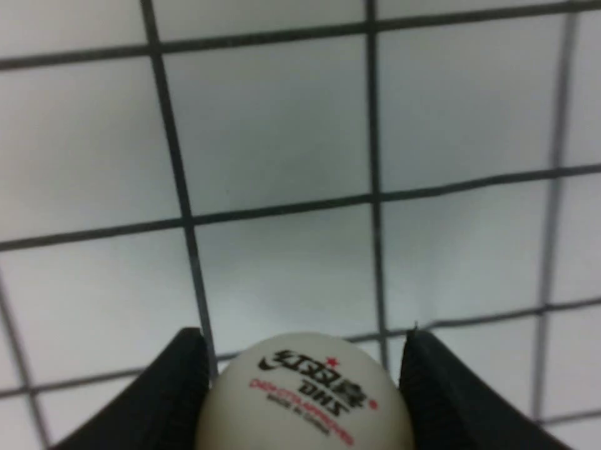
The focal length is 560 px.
How far would I have to move to get from pixel 368,260 to pixel 509,132 in a straight line?
[a] 23 mm
[b] 83 mm
[c] 44 mm
[d] 155 mm
Answer: c
If I'm looking through this camera, how far away is pixel 598,122?
[a] 135 mm
[b] 293 mm
Answer: a
Range to pixel 368,260?
[a] 69 mm
[b] 137 mm
Answer: b
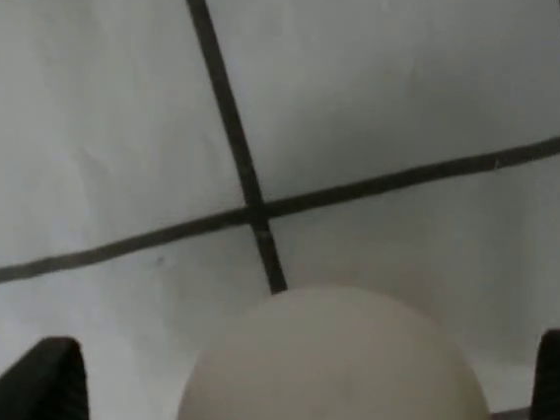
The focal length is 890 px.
How far would I have to move to get from pixel 494,67 to pixel 37,136 in a straight line?
[a] 65 mm
[b] 36 mm
Answer: a
If I'm looking through this camera, how far away is pixel 102,57?
[a] 125 mm
[b] 83 mm
Answer: a
Range to pixel 100,18?
[a] 123 mm
[b] 78 mm
Answer: a
